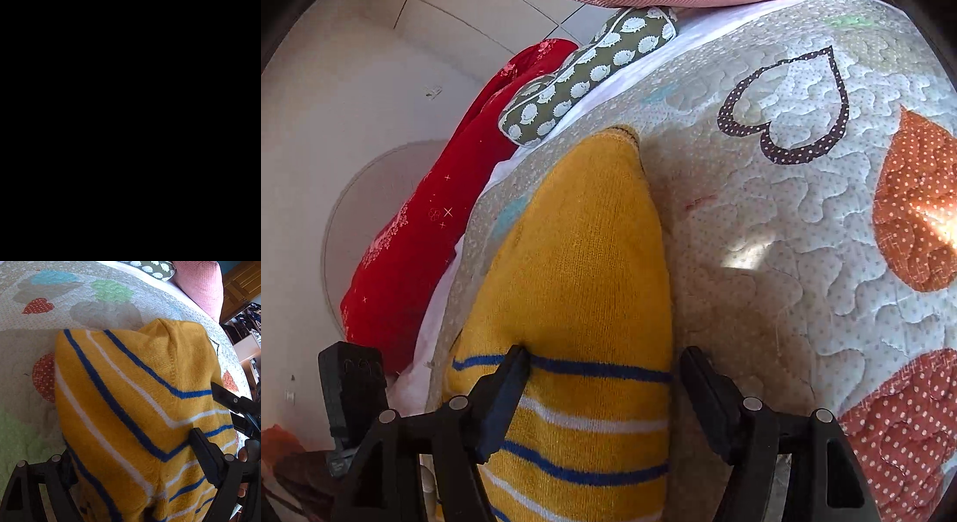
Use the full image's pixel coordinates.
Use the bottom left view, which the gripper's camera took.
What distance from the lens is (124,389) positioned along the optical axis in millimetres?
83

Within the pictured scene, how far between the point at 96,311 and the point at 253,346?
1746 millimetres

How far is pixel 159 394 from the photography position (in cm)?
8.9

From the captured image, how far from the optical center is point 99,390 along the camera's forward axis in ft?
0.262

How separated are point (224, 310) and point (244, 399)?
2.718m

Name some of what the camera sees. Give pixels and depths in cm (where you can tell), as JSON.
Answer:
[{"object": "wooden door", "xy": [249, 281]}, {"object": "pink pillow", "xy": [197, 278], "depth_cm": 29.4}, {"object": "heart-patterned quilt", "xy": [10, 348]}, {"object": "yellow sweater", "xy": [126, 397], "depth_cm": 8.1}]

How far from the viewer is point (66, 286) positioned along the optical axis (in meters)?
0.167

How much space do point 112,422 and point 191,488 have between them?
0.281 ft

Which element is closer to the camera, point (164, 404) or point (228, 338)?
point (164, 404)

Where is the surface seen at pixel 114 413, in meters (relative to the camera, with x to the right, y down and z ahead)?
(-0.009, 0.012, 0.077)

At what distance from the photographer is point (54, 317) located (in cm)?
14.0

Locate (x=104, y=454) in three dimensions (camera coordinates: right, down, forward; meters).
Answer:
(-0.014, 0.033, 0.067)

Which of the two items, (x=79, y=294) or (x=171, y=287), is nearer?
(x=79, y=294)

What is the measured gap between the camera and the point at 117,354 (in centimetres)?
9.9

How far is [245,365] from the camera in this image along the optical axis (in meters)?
1.229

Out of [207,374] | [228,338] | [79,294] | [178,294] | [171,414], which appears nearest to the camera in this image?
[171,414]

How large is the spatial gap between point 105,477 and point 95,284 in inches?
11.40

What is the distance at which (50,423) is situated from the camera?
0.103m
